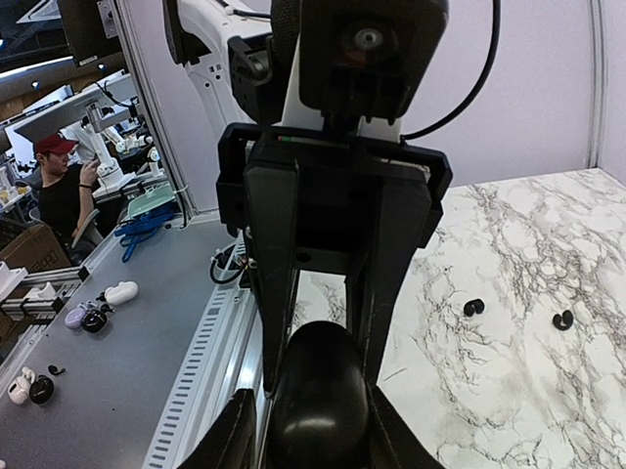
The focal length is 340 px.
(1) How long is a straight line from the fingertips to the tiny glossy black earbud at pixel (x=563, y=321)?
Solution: approx 37 cm
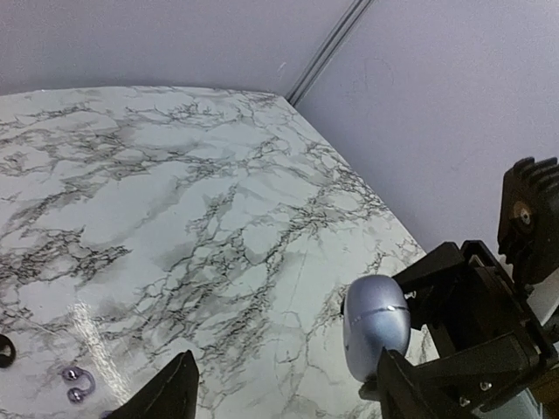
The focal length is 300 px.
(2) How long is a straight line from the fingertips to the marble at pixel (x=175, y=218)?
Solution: approx 28 cm
